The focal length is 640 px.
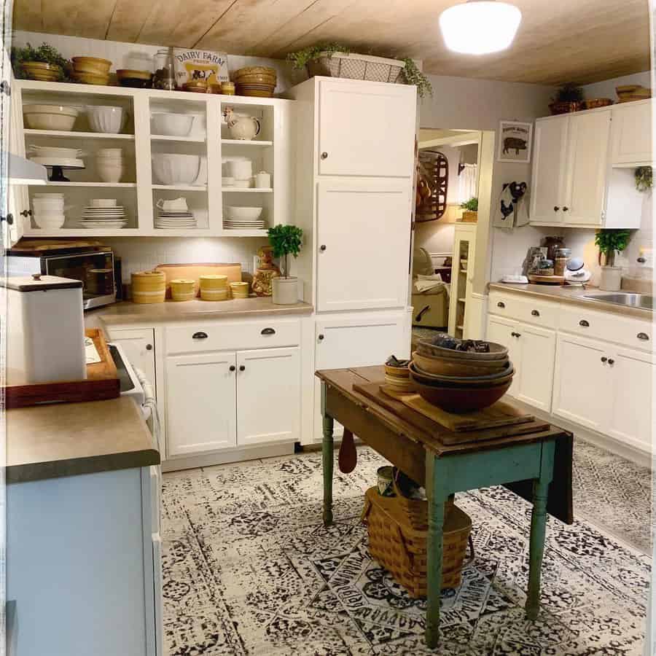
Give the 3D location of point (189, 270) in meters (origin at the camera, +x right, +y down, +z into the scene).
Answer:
(-0.87, -0.36, 3.99)

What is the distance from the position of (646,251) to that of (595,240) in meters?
0.45

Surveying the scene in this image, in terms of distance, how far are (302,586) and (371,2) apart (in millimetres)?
2576

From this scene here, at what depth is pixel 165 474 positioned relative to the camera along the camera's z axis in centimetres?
362

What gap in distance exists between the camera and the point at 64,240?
3.59 m

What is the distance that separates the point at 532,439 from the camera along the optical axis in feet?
6.95

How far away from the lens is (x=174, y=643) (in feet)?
7.29

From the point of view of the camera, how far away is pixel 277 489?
3.43 m

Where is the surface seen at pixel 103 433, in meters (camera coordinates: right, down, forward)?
(-0.58, 0.27, 1.64)

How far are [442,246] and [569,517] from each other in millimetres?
6839

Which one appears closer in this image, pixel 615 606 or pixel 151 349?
pixel 615 606

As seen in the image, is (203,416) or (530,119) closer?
(203,416)

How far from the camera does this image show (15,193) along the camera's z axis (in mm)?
2719

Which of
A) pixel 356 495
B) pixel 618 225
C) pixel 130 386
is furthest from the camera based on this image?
pixel 618 225

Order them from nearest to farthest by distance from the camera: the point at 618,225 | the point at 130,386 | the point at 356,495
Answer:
the point at 130,386
the point at 356,495
the point at 618,225

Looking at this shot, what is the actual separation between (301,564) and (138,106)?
8.31 ft

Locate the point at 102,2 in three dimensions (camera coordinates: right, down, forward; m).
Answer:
(-1.04, -1.51, 2.95)

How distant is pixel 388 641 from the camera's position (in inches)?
88.4

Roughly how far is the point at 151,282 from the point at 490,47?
224cm

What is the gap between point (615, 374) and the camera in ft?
12.6

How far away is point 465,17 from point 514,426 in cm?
151

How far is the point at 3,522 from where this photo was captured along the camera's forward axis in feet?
3.85

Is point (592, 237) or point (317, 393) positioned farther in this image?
point (592, 237)
